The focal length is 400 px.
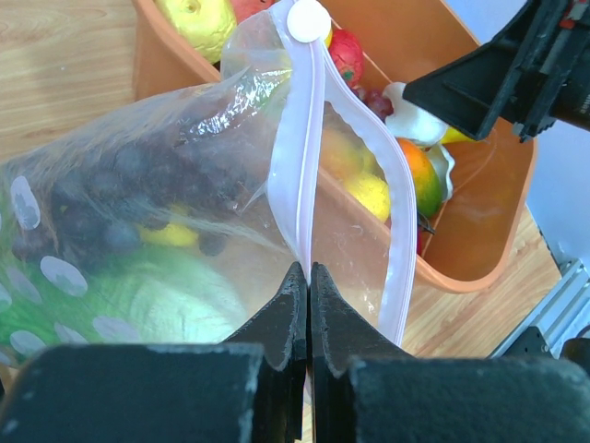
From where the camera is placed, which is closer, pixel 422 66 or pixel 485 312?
pixel 422 66

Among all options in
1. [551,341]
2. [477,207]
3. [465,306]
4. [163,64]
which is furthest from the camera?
[551,341]

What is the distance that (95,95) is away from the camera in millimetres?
389

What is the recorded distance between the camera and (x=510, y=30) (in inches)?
9.75

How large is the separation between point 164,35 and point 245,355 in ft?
0.874

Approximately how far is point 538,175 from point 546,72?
53.8 centimetres

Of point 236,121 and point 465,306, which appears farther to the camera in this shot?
point 465,306

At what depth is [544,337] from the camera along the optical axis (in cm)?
59.9

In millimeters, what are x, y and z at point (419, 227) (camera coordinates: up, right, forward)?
(-7, 140, 440)

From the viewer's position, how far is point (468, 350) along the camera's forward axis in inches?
20.36

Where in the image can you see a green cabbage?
[151, 304]

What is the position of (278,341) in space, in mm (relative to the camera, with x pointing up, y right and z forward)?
(-24, -3, 78)

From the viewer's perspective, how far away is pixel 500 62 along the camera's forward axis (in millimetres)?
261

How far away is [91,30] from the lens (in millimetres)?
404

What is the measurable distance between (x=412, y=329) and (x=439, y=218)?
142 mm

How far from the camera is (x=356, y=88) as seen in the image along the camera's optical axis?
481 mm

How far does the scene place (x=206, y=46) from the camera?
12.74 inches

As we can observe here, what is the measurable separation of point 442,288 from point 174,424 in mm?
305
